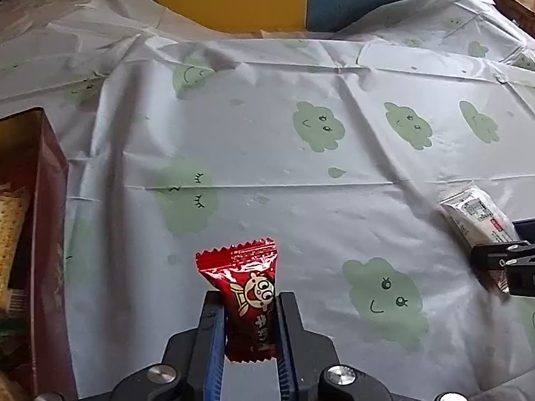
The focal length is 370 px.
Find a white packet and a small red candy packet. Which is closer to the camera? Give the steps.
White packet: pixel (475, 215), depth ≈ 23.7 cm
Small red candy packet: pixel (245, 297), depth ≈ 10.8 cm
Comparison: 10.8 < 23.7
Answer: small red candy packet
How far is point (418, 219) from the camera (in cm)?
24.7
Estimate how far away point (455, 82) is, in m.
0.38
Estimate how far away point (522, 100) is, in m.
0.37
